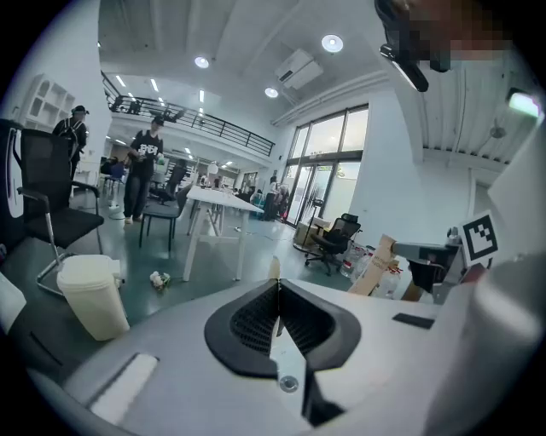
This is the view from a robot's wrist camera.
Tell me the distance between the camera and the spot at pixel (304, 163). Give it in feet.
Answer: The depth is 14.4 ft.
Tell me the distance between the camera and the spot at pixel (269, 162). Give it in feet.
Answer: The depth is 19.3 ft.
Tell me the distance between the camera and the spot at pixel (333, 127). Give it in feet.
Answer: The depth is 11.7 ft.
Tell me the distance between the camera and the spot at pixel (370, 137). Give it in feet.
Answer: The depth is 7.7 ft.
